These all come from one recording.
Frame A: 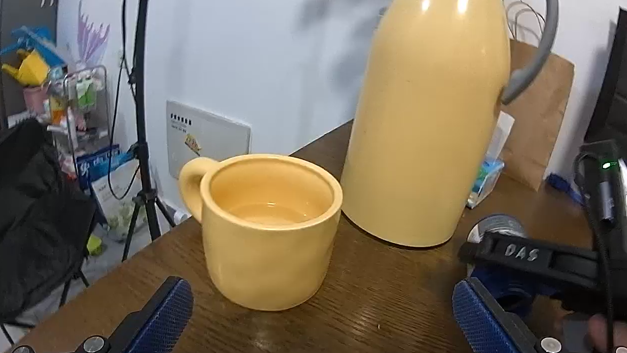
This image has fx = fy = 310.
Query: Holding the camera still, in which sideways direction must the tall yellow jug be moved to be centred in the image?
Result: left
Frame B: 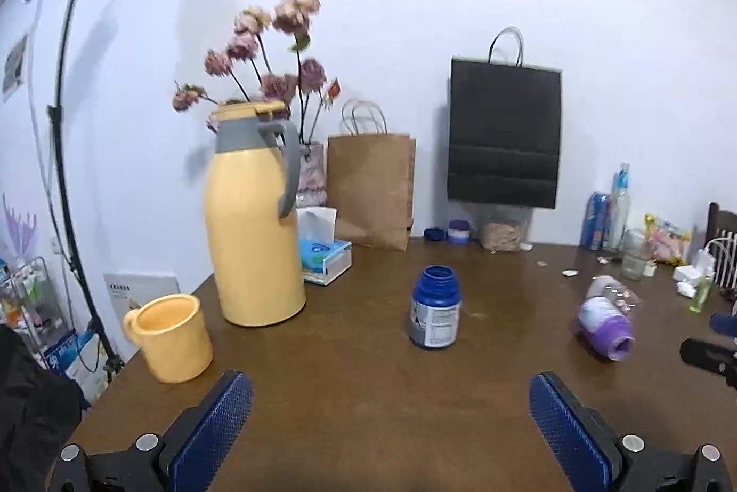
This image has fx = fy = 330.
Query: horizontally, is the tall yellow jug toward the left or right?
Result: left
